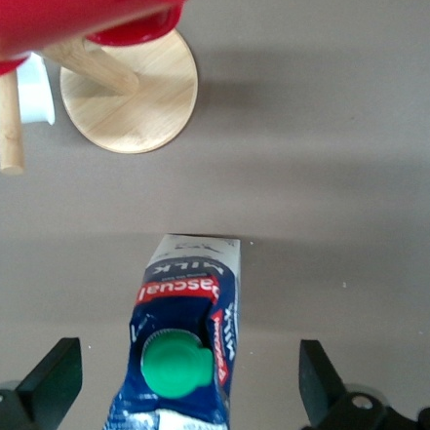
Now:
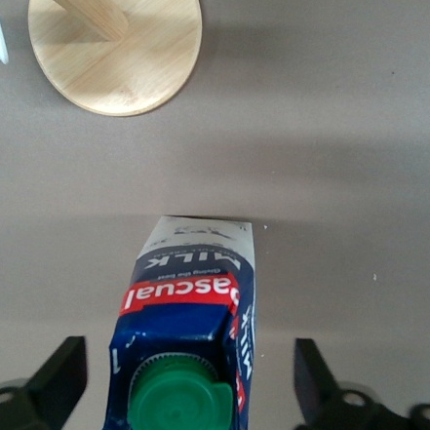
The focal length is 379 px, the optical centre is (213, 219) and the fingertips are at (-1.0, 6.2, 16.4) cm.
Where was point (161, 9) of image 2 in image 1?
[165, 70]
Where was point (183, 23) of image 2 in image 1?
[183, 81]
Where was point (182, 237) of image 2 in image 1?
[181, 251]
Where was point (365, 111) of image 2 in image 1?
[331, 148]
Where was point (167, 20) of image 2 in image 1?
[170, 79]
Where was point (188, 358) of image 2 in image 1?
[182, 332]
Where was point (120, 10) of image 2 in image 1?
[132, 71]
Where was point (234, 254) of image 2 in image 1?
[219, 263]
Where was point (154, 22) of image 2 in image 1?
[159, 80]
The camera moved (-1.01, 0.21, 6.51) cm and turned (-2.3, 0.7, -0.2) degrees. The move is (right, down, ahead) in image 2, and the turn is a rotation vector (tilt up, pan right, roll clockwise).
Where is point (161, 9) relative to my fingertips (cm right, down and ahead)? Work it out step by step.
Match in image 1: (165, 70)
Lens distortion: small
With the camera's turn undone = (165, 70) rotated by (2.3, -0.7, 0.2) degrees = (160, 52)
Parallax in y = 52 − 9 = 43 px
Pixels from centre = 52 − 219 = -167 px
Depth = (focal length × move down − pixels from centre × move ahead) / parallax = (379 × 0.21 − (-167) × 6.51) / 43 = (79.59 − (-1087.17)) / 43 = 1166.76 / 43 = 27.1 cm
Right of the camera ≈ -3.8 cm
Down from the camera ≈ -15.2 cm
From the fingertips = (right, down, depth) − fingertips = (-3.8, -15.2, 27.1) − (-1.0, 6.2, 16.4) = (-2.8, -21.4, 10.7) cm
Between the fingers? no
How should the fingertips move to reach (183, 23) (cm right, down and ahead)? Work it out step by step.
Match in image 1: (183, 81)
Lens distortion: small
With the camera's turn undone = (183, 81) rotated by (2.3, -0.7, 0.2) degrees = (178, 63)
Parallax in y = 63 − 23 = 40 px
Pixels from centre = 63 − 219 = -156 px
Depth = (focal length × move down − pixels from centre × move ahead) / parallax = (379 × 0.21 − (-156) × 6.51) / 40 = (79.59 − (-1015.56)) / 40 = 1095.15 / 40 = 27.4 cm
Right of the camera = (x − centre x) × depth / focal length = (183 − 213) × 27.4 / 379 = -2.2 cm
Down from the camera = (y − centre y) × depth / focal length = (23 − 219) × 27.4 / 379 = -14.2 cm
From the fingertips = (right, down, depth) − fingertips = (-2.2, -14.2, 27.4) − (-1.0, 6.2, 16.4) = (-1.2, -20.4, 11.0) cm
Between the fingers? no
